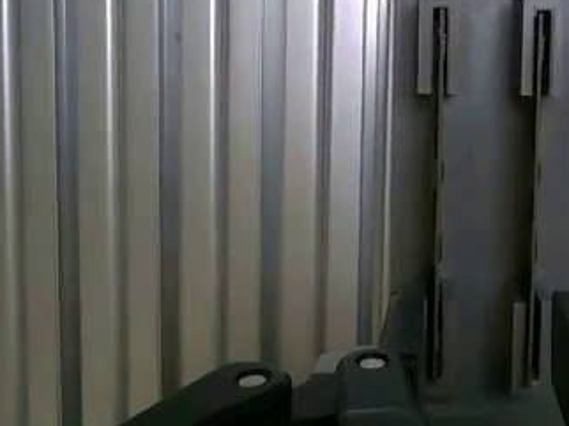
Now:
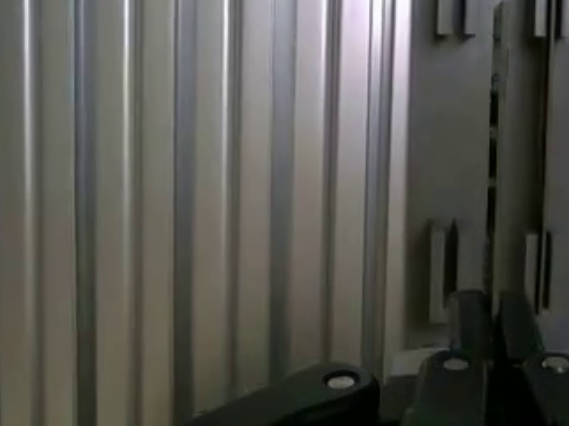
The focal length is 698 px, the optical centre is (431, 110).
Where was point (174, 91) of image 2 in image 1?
[159, 142]
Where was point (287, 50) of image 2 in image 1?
[274, 100]
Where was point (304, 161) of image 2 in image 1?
[293, 214]
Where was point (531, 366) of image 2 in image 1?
on the gripper
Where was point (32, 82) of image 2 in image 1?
[16, 133]
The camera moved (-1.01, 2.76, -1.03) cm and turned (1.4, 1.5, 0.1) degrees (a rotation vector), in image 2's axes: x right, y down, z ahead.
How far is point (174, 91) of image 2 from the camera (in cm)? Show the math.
In image 1: (159, 142)
Lens distortion: small
Corrected for the turn = (159, 142) rotated by (-1.4, -1.5, -0.1) degrees = (137, 160)
Disparity in y = 160 - 91 = 69 px
Pixels from centre = 160 - 110 = 50 px
Depth = (focal length * move down - pixels from centre * move ahead) / disparity = (698 * 2.76 - 50 * (-1.03)) / 69 = (1926.48 - (-51.5)) / 69 = 1977.98 / 69 = 28.7 cm
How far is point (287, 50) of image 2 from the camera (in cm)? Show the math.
In image 1: (274, 100)
Lens distortion: small
Corrected for the turn = (274, 100) rotated by (-1.4, -1.5, -0.1) degrees = (255, 117)
Disparity in y = 117 - 50 = 67 px
Pixels from centre = 117 - 110 = 7 px
Depth = (focal length * move down - pixels from centre * move ahead) / disparity = (698 * 2.76 - 7 * (-1.03)) / 67 = (1926.48 - (-7.21)) / 67 = 1933.69 / 67 = 28.9 cm
